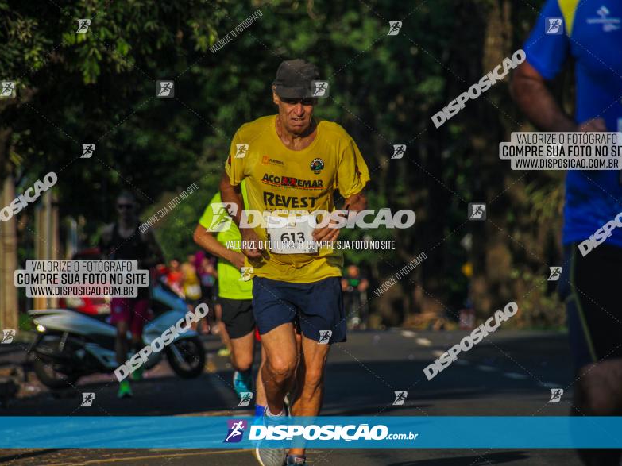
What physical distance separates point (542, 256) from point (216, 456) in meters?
24.4

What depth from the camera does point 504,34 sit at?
31.7m

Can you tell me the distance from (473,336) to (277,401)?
15.5 m

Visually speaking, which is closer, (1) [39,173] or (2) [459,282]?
(1) [39,173]

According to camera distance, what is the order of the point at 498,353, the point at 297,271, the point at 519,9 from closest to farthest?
the point at 297,271
the point at 498,353
the point at 519,9

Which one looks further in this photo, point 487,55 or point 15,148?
point 487,55

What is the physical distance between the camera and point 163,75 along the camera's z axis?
26.4 metres

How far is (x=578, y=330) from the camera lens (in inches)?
192

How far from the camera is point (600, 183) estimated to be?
4.95 m

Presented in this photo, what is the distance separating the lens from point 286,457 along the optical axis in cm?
768

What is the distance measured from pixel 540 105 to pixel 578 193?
331mm

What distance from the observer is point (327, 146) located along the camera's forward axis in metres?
7.70

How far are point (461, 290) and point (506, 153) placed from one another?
3062cm

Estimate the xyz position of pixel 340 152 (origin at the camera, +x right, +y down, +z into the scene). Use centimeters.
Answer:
(16, -43, 775)

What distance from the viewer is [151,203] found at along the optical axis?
19.0 m

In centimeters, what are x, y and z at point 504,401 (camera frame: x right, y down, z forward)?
(168, 147, 1270)

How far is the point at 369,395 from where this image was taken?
45.6 ft

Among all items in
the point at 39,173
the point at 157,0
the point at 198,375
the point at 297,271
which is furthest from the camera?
the point at 39,173

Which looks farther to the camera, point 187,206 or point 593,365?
point 187,206

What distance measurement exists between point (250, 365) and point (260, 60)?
1608cm

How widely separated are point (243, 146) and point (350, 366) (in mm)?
11154

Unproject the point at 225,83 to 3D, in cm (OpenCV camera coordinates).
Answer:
(-169, -293, 2864)

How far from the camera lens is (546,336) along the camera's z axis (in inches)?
955
